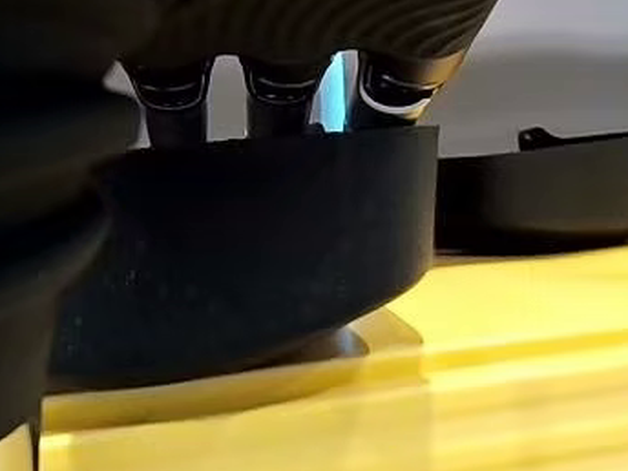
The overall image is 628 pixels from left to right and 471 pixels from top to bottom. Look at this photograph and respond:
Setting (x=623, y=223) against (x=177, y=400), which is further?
(x=623, y=223)

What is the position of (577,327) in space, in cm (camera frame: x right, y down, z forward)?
(5.8, 2.1, 13.3)

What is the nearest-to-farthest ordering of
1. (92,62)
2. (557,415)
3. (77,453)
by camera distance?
(92,62), (77,453), (557,415)

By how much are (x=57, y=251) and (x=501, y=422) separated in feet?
0.318

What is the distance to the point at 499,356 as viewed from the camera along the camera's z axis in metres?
0.129

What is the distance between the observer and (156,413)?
10.3 centimetres

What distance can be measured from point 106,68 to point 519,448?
104 mm

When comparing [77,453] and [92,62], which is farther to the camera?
[77,453]

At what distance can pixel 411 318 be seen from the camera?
0.144 m

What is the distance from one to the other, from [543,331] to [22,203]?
0.378ft

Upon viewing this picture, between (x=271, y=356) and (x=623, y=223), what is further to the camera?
(x=623, y=223)

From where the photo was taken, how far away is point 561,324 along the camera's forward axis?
0.451 ft

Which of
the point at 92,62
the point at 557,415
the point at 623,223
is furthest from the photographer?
the point at 623,223

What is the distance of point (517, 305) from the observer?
0.156 metres

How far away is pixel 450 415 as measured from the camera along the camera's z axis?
11.8cm

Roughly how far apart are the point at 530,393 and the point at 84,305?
0.091m

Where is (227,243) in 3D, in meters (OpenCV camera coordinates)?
(-0.015, 0.002, 0.102)

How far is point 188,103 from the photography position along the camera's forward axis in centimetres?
15.2

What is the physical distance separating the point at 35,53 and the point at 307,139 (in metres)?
0.061

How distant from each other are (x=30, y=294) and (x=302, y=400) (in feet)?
0.220

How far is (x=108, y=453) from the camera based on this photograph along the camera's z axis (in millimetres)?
99

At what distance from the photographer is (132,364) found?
0.099 m

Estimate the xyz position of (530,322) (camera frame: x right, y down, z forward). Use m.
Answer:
(0.051, 0.021, 0.142)
